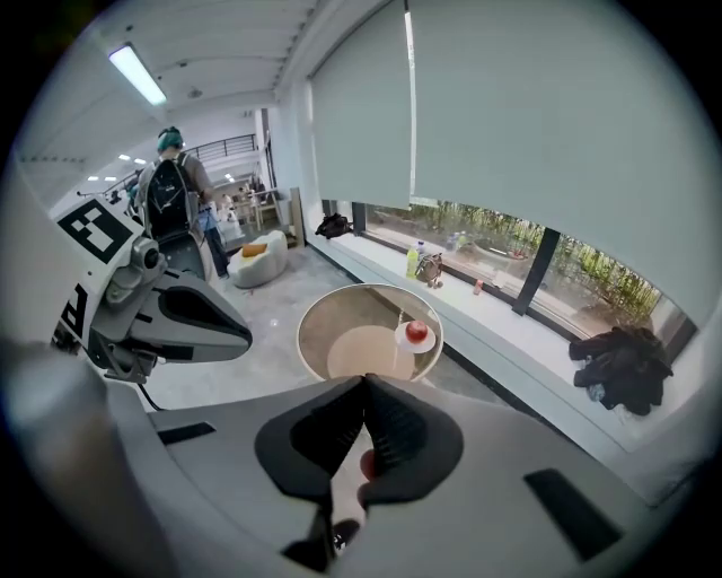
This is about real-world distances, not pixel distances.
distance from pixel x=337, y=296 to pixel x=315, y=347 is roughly 0.352 m
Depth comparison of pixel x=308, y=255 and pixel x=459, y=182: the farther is pixel x=308, y=255.
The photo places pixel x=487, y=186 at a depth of 0.744 m.
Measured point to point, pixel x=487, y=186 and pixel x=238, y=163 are 9.183 m apart.
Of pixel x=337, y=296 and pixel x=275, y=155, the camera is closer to pixel x=337, y=296.
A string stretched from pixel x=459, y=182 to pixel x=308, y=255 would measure 2.463 m.
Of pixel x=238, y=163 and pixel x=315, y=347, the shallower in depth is pixel x=315, y=347.
